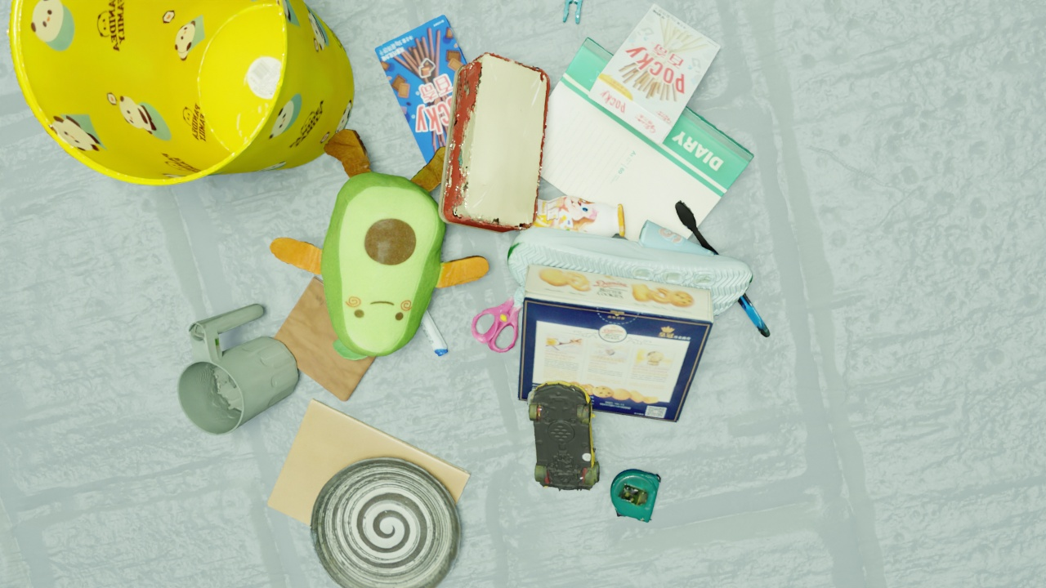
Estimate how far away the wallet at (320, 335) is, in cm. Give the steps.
Edges: (294, 305), (357, 386)
Real size ≈ 11.8 cm
Size in pixels = sqrt((357 - 294)^2 + (386 - 305)^2) = 103 px
Focal length ≈ 750 px
Depth = focal length * real size / size in pixels = 750 * 11.8 / 103 = 85.9 cm
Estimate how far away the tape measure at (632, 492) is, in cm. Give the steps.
Edges: (639, 469), (627, 517)
Real size ≈ 5.6 cm
Size in pixels = sqrt((639 - 627)^2 + (517 - 469)^2) = 49 px
Depth = focal length * real size / size in pixels = 750 * 5.6 / 49 = 85.7 cm
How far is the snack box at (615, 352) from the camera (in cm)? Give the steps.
Edges: (519, 328), (702, 355)
Real size ≈ 19.0 cm
Size in pixels = sqrt((702 - 519)^2 + (355 - 328)^2) = 185 px
Depth = focal length * real size / size in pixels = 750 * 19.0 / 185 = 77.0 cm
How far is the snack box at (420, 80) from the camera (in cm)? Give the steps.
Edges: (395, 38), (445, 146)
Real size ≈ 12.9 cm
Size in pixels = sqrt((445 - 395)^2 + (146 - 38)^2) = 119 px
Depth = focal length * real size / size in pixels = 750 * 12.9 / 119 = 81.3 cm
